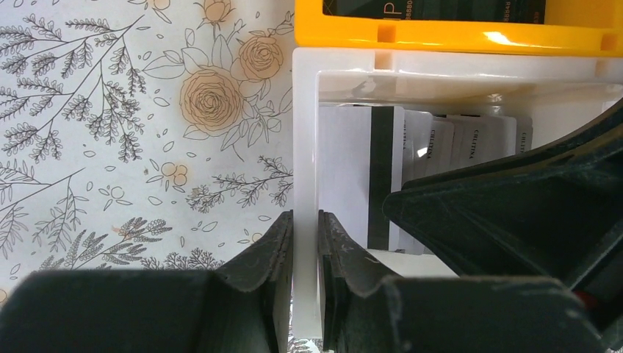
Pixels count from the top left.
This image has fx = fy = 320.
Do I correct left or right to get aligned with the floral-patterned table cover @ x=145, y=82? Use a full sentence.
To bring the tool in line with the floral-patterned table cover @ x=145, y=82, nudge it left.
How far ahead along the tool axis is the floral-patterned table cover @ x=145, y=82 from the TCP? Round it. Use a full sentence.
In the pointing direction, the distance still to close between the jaws and the floral-patterned table cover @ x=145, y=82 is 9 centimetres.
